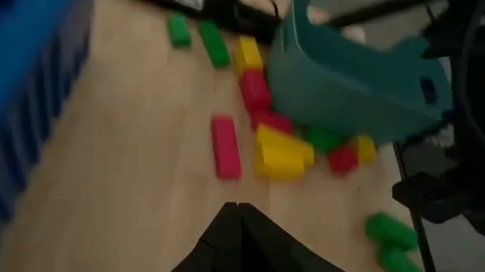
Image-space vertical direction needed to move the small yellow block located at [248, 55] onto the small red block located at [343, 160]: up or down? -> down
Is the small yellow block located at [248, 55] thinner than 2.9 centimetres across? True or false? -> false
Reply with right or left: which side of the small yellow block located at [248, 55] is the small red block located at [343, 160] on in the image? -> right
